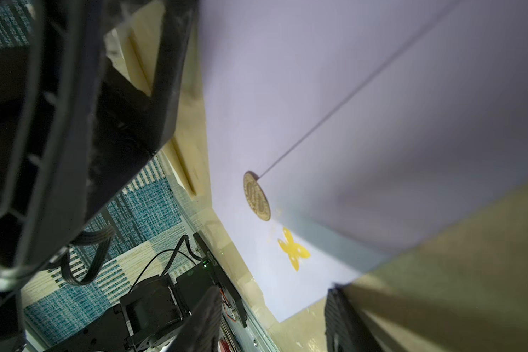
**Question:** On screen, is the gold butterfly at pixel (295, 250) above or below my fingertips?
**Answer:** Above

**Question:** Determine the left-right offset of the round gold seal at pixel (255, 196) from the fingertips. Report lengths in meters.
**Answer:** 0.011 meters to the left

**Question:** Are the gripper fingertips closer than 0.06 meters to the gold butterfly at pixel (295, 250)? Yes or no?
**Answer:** Yes

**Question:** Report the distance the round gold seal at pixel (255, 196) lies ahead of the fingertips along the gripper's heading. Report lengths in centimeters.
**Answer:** 4.6 centimeters

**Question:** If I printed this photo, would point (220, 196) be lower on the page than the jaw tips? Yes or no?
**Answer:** No

